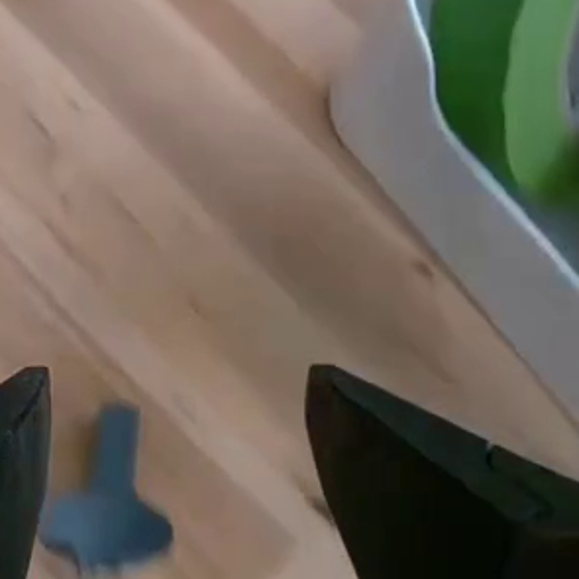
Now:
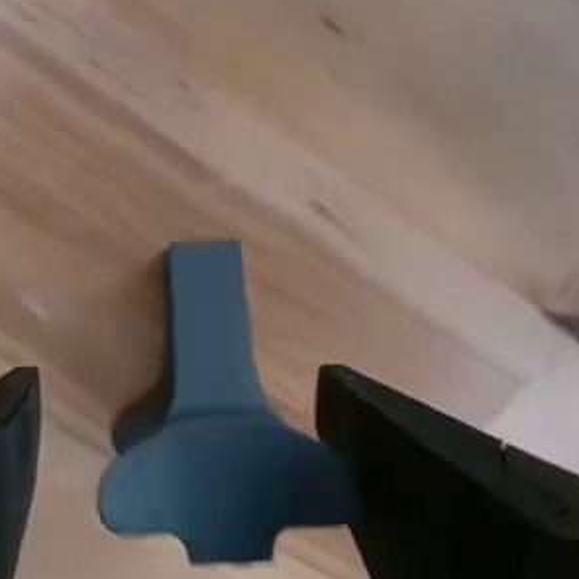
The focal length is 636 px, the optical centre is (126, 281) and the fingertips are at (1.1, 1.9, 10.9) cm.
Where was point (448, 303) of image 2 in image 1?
[250, 478]
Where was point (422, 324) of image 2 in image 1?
[228, 483]
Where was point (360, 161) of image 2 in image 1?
[204, 379]
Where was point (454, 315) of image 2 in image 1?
[253, 486]
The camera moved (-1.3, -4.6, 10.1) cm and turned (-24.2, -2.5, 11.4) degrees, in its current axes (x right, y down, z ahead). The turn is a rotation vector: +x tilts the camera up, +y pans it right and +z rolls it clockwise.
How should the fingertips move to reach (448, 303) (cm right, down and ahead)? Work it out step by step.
Match in image 1: (250, 478)
Lens distortion: small
With the camera's turn undone = (250, 478) rotated by (24.2, 2.5, -11.4) degrees = (284, 175)
Shift in x = 284 - 448 = -164 px
Pixels from centre = 284 - 126 = 158 px
Depth = (focal length * move right - pixels from centre * move ahead) / shift = (636 * (-1.3) - 158 * 10.1) / (-164) = (-826.8 - 1595.8) / (-164) = -2422.6 / (-164) = 14.8 cm
Right of the camera = (x - centre x) * depth / focal length = (448 - 126) * 14.8 / 636 = 7.5 cm
Down from the camera = (y - centre y) * depth / focal length = (303 - 281) * 14.8 / 636 = 0.5 cm
Offset = (right, down, depth) - fingertips = (7.5, 0.5, 14.8) - (1.1, 1.9, 10.9) = (6.4, -1.4, 3.9) cm
Between the fingers? no
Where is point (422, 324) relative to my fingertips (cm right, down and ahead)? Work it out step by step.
Match in image 1: (228, 483)
Lens distortion: small
With the camera's turn undone = (228, 483) rotated by (24.2, 2.5, -11.4) degrees = (263, 184)
Shift in x = 263 - 422 = -159 px
Pixels from centre = 263 - 126 = 137 px
Depth = (focal length * move right - pixels from centre * move ahead) / shift = (636 * (-1.3) - 137 * 10.1) / (-159) = (-826.8 - 1383.7) / (-159) = -2210.5 / (-159) = 13.9 cm
Right of the camera = (x - centre x) * depth / focal length = (422 - 126) * 13.9 / 636 = 6.5 cm
Down from the camera = (y - centre y) * depth / focal length = (324 - 281) * 13.9 / 636 = 0.9 cm
Offset = (right, down, depth) - fingertips = (6.5, 0.9, 13.9) - (1.1, 1.9, 10.9) = (5.4, -1.0, 3.0) cm
Between the fingers? no
